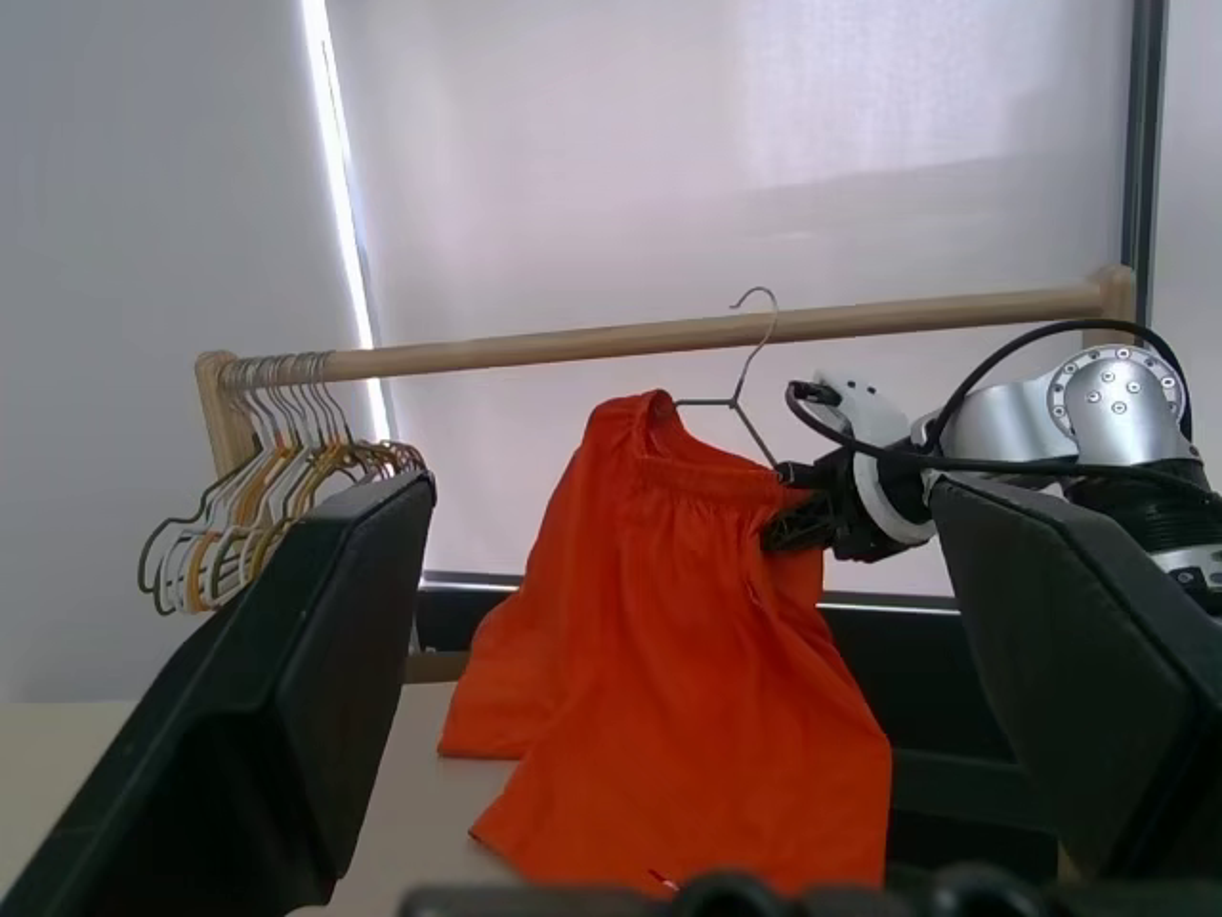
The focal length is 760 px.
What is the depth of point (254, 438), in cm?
81.0
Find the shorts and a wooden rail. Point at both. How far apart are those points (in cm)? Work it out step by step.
Shorts: pixel (669, 650), depth ≈ 60.4 cm
Wooden rail: pixel (688, 337), depth ≈ 65.8 cm
Offset in the image plane ≈ 25.9 cm
Depth offset = 65.8 - 60.4 = 5.4 cm
Straight-line distance = √(offset in the image plane² + depth offset²) = √(25.9² + 5.4²) = 26.5 cm
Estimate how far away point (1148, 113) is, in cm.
81.0
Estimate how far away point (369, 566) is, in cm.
7.8
